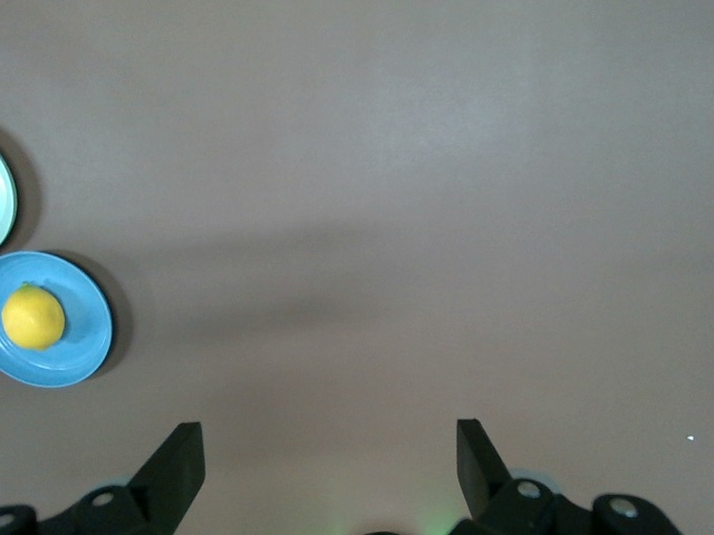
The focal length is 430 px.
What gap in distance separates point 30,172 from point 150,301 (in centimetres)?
22.8

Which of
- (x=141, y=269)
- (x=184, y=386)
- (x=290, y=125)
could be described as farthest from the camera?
(x=184, y=386)

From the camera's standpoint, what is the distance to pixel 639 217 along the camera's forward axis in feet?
1.84

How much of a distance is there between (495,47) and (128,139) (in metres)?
0.48

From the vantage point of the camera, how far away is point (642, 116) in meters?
0.53

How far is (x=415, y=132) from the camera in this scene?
0.54 m

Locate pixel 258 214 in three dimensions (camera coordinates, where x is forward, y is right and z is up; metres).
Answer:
(0.573, -0.135, 0.073)

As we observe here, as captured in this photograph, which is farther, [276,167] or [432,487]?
[432,487]

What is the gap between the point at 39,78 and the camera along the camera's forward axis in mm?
541

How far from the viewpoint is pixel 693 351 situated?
60.0 cm

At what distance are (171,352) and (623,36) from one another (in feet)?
2.37

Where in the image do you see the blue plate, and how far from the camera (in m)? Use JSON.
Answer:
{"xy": [86, 334], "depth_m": 0.609}

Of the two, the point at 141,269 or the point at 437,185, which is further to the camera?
the point at 141,269

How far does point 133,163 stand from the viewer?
56.3 centimetres

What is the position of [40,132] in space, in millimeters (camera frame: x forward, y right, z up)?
(556, -415, 179)

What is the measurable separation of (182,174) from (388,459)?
0.51m

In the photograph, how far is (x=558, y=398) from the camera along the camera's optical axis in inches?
24.52

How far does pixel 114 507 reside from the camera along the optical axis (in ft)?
0.33

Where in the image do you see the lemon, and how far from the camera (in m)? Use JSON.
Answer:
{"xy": [34, 318], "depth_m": 0.556}
